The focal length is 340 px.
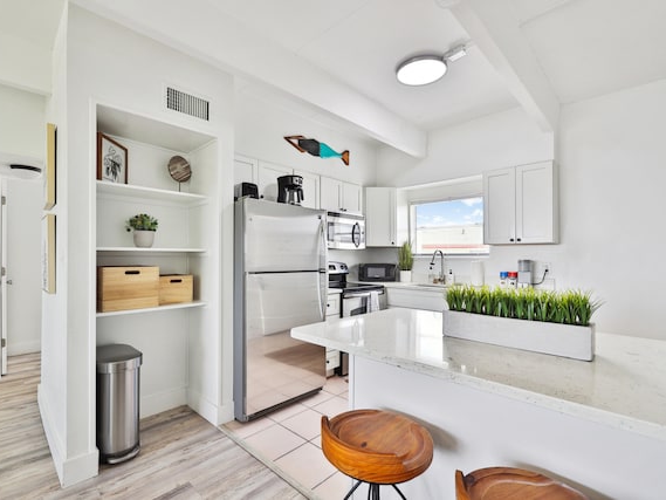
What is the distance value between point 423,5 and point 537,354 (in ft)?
7.07

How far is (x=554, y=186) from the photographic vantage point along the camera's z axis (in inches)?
134

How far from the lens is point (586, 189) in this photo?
3.35 metres

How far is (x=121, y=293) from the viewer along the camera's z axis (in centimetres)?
221

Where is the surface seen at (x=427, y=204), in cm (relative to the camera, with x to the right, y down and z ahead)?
(129, -62, 473)

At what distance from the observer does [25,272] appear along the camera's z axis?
435 centimetres

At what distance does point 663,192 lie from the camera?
301 cm

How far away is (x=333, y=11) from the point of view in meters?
2.23

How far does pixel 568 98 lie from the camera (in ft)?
11.0

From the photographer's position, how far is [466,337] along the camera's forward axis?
4.57 ft

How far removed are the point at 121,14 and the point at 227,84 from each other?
893mm

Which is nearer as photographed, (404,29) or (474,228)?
(404,29)

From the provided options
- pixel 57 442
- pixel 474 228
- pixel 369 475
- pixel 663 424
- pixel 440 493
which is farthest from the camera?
pixel 474 228

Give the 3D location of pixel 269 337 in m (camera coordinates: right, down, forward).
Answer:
(-0.51, 0.71, 2.75)

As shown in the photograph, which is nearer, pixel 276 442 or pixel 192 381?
pixel 276 442

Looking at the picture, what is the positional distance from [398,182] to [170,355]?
3.46m

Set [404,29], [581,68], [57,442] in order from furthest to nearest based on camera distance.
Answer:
[581,68], [404,29], [57,442]

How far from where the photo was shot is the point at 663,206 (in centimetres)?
301

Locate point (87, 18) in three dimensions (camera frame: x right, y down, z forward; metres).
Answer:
(-1.47, -1.38, 1.99)

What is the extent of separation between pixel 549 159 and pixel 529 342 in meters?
2.91

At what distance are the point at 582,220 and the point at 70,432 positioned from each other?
4.36 metres

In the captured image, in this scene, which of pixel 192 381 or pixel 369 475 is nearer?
pixel 369 475

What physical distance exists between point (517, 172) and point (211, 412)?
3.61 meters
